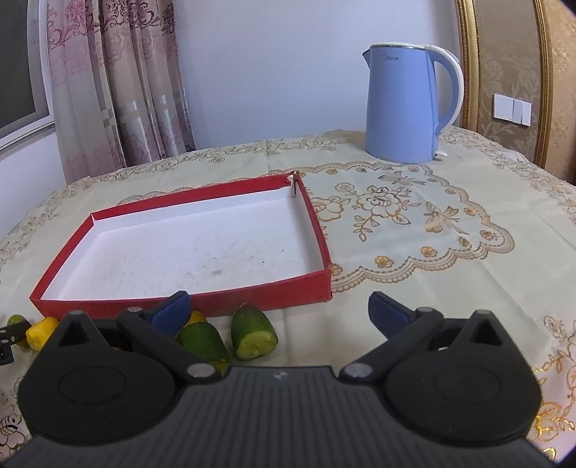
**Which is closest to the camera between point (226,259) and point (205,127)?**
Point (226,259).

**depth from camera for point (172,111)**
About 103.7 cm.

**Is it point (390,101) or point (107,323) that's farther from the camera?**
Point (390,101).

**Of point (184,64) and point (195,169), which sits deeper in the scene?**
Point (184,64).

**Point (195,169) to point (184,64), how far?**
About 98.2 cm.

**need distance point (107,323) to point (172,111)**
About 118.0 cm.

